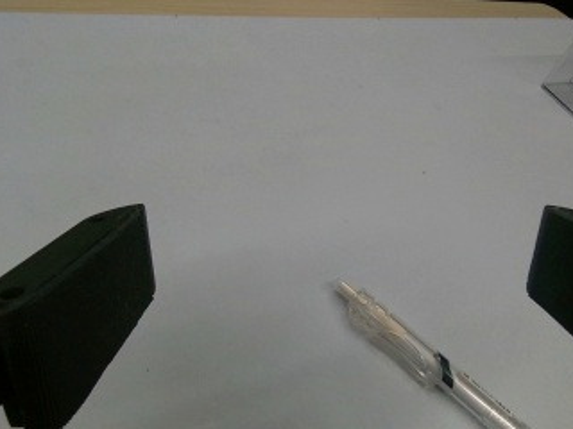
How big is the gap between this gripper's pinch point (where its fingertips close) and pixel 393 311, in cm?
9.4

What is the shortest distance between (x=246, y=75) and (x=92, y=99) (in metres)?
0.103

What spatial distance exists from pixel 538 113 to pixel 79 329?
382 mm

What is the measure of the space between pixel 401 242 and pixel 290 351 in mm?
89

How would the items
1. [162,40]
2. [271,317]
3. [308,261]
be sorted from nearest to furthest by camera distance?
[271,317], [308,261], [162,40]

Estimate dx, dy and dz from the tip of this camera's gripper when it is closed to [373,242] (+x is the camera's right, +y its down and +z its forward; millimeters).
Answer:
(30, 13, 100)

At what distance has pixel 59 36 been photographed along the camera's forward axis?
28.0cm

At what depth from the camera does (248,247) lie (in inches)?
7.77

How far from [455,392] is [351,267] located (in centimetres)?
7.3

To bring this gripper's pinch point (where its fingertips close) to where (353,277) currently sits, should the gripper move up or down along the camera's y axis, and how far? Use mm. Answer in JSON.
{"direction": "down", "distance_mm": 30}

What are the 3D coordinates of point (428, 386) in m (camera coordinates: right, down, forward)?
(0.063, 0.076, 0.166)

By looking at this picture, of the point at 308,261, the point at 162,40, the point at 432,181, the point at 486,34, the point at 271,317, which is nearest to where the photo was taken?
the point at 271,317

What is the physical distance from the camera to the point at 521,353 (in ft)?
0.597

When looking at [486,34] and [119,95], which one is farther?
[486,34]

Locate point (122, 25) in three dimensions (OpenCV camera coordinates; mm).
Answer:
(-123, -143, 302)

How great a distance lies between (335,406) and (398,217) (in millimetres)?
113

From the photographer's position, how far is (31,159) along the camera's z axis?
210 millimetres

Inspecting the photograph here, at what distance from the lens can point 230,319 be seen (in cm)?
17.3

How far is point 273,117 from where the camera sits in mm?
263

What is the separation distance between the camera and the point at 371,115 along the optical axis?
0.931ft

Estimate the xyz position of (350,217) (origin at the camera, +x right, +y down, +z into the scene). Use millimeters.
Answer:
(37, 2, 220)

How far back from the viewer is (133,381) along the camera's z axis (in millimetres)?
152

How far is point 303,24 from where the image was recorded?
1.159 feet

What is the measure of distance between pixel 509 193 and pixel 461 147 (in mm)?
48

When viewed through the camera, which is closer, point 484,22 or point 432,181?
point 432,181

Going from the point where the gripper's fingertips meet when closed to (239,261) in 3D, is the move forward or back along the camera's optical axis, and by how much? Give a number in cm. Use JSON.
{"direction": "forward", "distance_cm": 8.1}

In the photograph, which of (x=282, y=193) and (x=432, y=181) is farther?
(x=432, y=181)
